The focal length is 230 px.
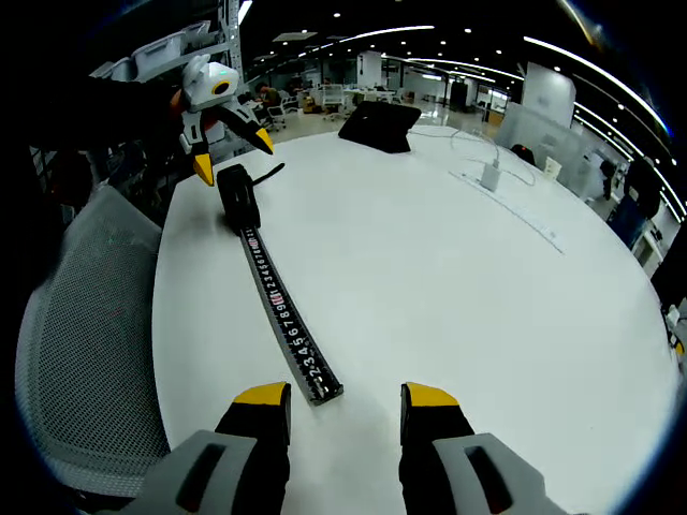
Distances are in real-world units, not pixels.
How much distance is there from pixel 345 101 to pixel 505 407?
4.684 metres

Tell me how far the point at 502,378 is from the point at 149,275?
46.8 cm

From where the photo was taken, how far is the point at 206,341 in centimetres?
17.9

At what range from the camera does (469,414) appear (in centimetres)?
13.2

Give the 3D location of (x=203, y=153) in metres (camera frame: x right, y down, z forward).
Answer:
(-0.196, -0.162, 0.239)

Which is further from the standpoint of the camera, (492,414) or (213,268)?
(213,268)

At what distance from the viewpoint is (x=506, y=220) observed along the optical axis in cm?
29.1

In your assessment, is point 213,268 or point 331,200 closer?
point 213,268

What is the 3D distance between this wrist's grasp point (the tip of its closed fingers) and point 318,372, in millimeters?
41

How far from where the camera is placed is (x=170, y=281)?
0.753ft

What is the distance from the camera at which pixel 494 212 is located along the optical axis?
0.993 feet

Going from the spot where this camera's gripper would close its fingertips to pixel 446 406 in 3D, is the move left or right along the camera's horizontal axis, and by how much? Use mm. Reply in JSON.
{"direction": "right", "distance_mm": 38}

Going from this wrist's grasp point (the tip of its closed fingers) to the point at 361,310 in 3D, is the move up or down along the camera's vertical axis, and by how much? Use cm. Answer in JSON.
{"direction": "up", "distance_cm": 2.6}

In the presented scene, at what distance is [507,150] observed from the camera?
22.40 inches

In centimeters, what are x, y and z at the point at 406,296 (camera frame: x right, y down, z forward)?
(5.7, 2.4, 20.9)

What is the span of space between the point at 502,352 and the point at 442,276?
0.102m

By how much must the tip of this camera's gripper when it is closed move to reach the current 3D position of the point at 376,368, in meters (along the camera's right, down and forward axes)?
(0.020, 0.015, 0.040)

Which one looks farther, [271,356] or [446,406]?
[271,356]

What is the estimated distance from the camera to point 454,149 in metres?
0.493

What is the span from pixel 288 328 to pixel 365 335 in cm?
6.5

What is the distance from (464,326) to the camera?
18.4 cm

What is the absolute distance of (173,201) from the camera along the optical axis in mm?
402

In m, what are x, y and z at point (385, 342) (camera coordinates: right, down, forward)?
(0.034, 0.059, 0.180)

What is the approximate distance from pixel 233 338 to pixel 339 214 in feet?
0.662

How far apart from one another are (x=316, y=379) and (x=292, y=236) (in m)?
0.174

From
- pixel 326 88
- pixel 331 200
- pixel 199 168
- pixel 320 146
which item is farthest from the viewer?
pixel 326 88

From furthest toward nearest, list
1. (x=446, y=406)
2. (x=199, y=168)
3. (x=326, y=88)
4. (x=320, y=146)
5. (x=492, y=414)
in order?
(x=326, y=88)
(x=320, y=146)
(x=199, y=168)
(x=492, y=414)
(x=446, y=406)
